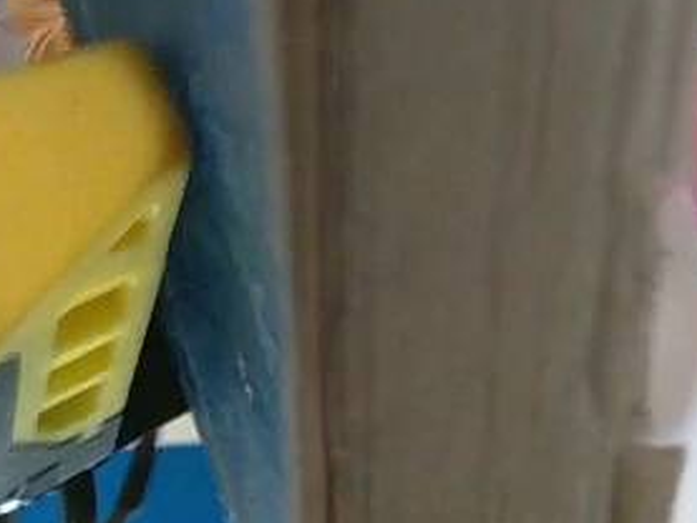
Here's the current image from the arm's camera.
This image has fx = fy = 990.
* **farther from camera (point (567, 458) vs point (154, 358)):** point (154, 358)
* **point (127, 421) depth estimate:** 175 millimetres
* **3D distance between point (192, 61) and point (79, 162):** 23 millimetres
* **farther target (point (1, 451), point (79, 162)):** point (1, 451)
* **point (192, 61) depth (from camera):** 94 millimetres
* **depth to point (323, 204):** 50 millimetres
* **direct distance point (154, 358)–point (127, 421):** 12 millimetres
